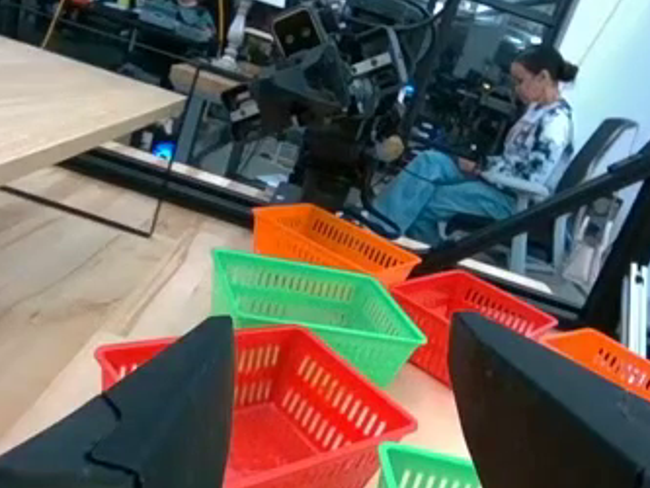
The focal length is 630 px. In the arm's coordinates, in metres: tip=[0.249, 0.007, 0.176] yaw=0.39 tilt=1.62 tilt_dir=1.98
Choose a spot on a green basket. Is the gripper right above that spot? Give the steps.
Green basket: at (270, 291)
Where the gripper would land: below the image
Gap right in the image ≈ 0.027 m
Gap up in the image ≈ 0.414 m
Image right, in the arm's axes = (cos(yaw), sin(yaw)) = (cos(0.39), sin(0.39)) = (0.925, 0.380)
Image up, in the arm's axes = (-sin(yaw), cos(yaw)) = (-0.380, 0.925)
Move = gap right × image right + gap up × image up = 0.027 × (0.925, 0.380) + 0.414 × (-0.380, 0.925) = (-0.132, 0.393) m
Target = tip + move = (0.249, 0.007) + (-0.132, 0.393) = (0.117, 0.400) m
Distance to move = √((-0.132)² + 0.393²) = 0.415 m
Lined up (within 0.02 m)? 0.415 ≥ 0.02, so no
